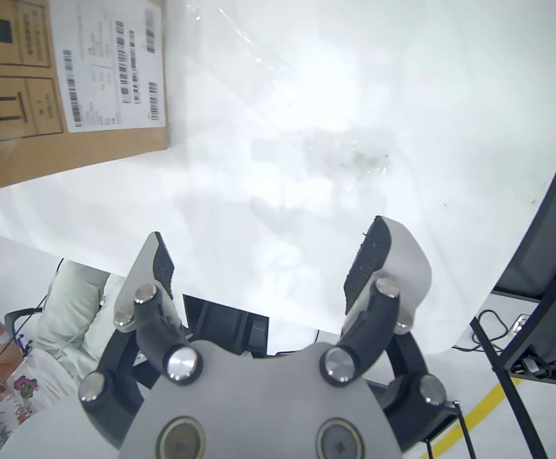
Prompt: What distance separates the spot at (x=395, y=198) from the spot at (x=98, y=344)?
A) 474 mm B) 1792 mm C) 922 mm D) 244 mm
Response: C)

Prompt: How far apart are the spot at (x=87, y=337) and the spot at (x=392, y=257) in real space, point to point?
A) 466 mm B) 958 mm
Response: B)

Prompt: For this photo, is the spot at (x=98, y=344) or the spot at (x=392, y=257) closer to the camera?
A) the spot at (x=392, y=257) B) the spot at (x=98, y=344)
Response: A)

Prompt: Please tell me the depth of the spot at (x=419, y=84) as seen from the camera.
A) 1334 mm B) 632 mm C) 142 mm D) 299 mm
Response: C)

